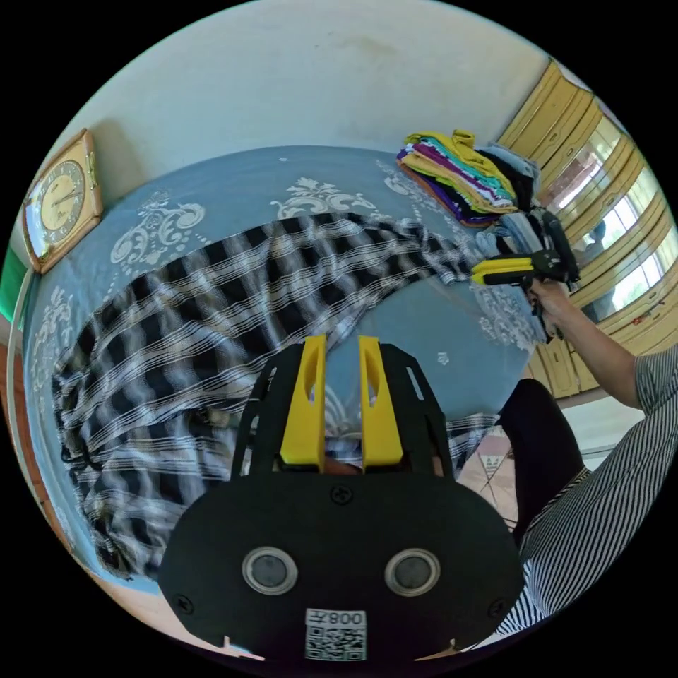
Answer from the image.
Depth reading at the surface at (266, 445)?
Answer:
6.4 cm
What's the front-to-back distance from the surface at (278, 494) to the blue patterned bed at (438, 332), relative to the camera?
Answer:
27.3 cm
What distance separates the surface at (385, 494) from the camera?
Answer:
4.7 cm
Taking depth into account, what's the distance between the blue patterned bed at (438, 332) and the surface at (214, 236)?
Answer:
42.8 cm
